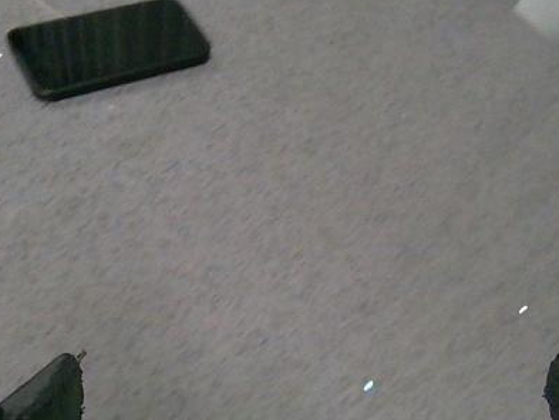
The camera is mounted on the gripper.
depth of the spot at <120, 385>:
11.9 inches.
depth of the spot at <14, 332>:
12.0 inches.
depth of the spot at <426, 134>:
19.5 inches.
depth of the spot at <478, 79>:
22.3 inches.
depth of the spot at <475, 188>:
18.7 inches.
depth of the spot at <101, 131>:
15.9 inches.
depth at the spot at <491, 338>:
15.5 inches.
